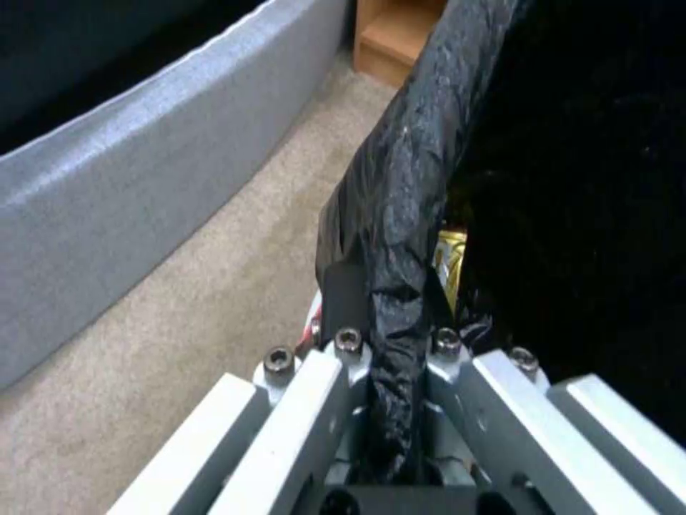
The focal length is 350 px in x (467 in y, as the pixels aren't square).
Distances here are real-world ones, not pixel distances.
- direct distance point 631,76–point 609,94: 1 cm
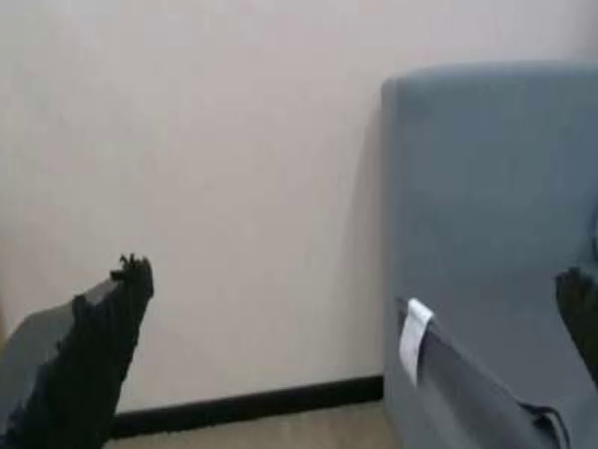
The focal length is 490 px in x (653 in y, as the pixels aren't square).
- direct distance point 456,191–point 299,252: 35 cm
